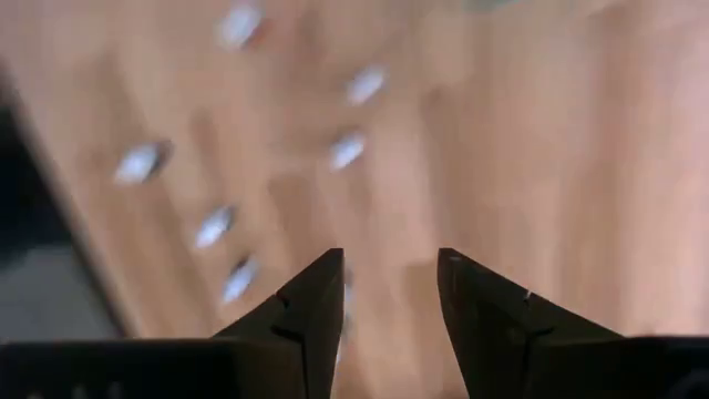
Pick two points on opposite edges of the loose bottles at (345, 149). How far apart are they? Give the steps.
Real span ~ 3.4 cm
Endpoints: (330, 163), (362, 136)
Span in the image = sqrt((362 - 330)**2 + (163 - 136)**2) = 42 px
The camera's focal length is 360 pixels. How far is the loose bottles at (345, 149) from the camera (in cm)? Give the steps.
Depth = focal length * real span / span in the image = 360 * 3.4 / 42 = 29.1 cm
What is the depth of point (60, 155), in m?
0.297
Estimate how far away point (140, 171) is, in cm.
30.0
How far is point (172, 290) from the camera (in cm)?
34.5
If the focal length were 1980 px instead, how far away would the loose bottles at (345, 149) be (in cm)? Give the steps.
Depth = focal length * real span / span in the image = 1980 * 3.4 / 42 = 160.3 cm
